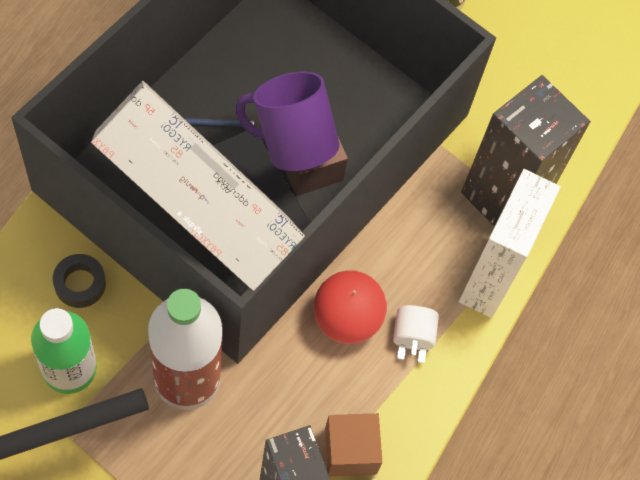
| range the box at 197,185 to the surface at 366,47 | 1.3 ft. |
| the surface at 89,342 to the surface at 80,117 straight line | 0.8 ft. |
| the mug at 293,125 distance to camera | 4.5 ft. |
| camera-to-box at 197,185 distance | 4.1 ft. |
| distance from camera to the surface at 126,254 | 4.6 ft. |
